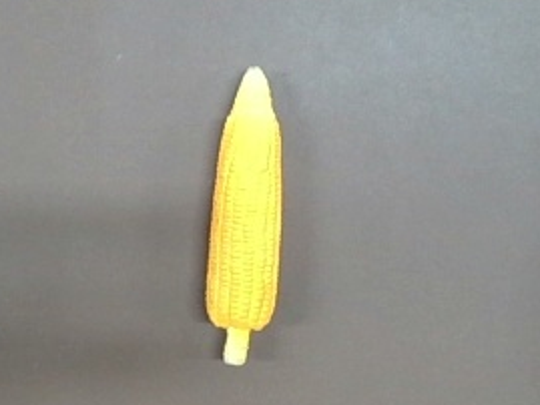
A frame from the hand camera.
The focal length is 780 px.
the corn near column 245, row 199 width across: 4.7 centimeters
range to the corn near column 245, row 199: 52.8 centimeters
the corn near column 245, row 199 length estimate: 21.0 centimeters
